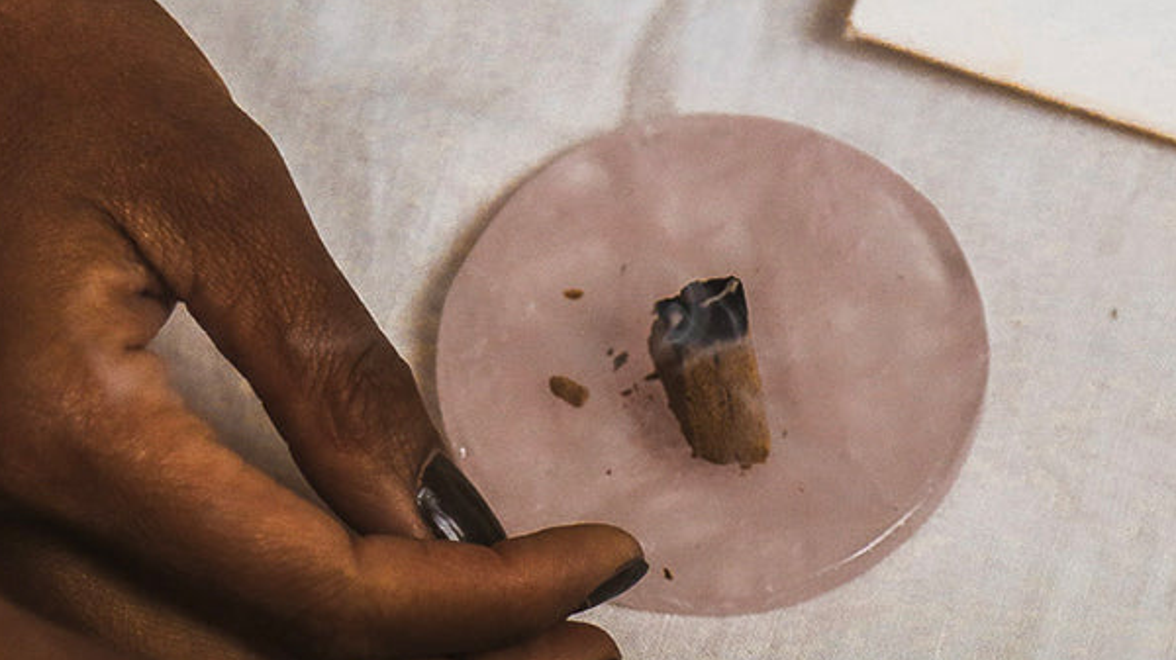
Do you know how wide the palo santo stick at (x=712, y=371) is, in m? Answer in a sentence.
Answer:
The width of the palo santo stick at (x=712, y=371) is 0.016 m.
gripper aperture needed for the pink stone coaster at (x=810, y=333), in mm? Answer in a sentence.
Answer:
The pink stone coaster at (x=810, y=333) is roughly 92 mm across.
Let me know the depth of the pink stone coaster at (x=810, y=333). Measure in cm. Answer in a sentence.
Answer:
The z-distance from the camera to the pink stone coaster at (x=810, y=333) is 38.6 cm.
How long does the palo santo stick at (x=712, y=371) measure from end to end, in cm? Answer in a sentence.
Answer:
At its longest, the palo santo stick at (x=712, y=371) measures roughly 3.0 cm.
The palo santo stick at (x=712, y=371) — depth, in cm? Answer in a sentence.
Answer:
The estimated depth of the palo santo stick at (x=712, y=371) from the camera is 36.8 cm.
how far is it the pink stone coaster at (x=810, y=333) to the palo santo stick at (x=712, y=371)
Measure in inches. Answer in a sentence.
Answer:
The actual distance between the pink stone coaster at (x=810, y=333) and the palo santo stick at (x=712, y=371) is close to 1.0 in.
